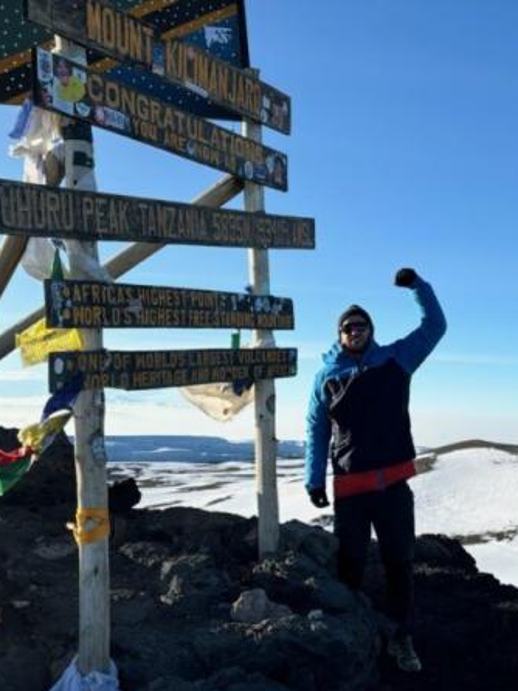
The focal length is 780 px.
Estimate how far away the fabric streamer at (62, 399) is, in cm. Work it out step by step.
Opposite edges: (81, 374), (41, 419)
Actual size ≈ 36.8 cm
Size in the image = √((81 − 41)² + (419 − 374)²) = 60 px
Depth = focal length × actual size ÷ size in the image = 780 × 36.8 ÷ 60 = 478.4 cm
